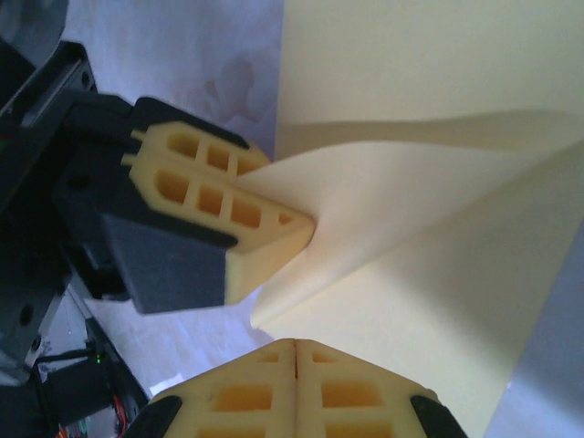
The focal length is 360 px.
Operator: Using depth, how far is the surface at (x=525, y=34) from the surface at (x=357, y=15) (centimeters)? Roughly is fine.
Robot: Roughly 5cm.
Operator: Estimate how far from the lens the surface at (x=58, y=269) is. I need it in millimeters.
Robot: The depth is 110mm.
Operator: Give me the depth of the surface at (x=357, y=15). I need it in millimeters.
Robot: I'd estimate 106mm.
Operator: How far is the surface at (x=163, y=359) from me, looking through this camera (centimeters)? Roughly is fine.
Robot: About 30cm from the camera.
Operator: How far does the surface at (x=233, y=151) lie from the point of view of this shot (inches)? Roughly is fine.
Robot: 5in, roughly.
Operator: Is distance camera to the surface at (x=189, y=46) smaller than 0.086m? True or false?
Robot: False.
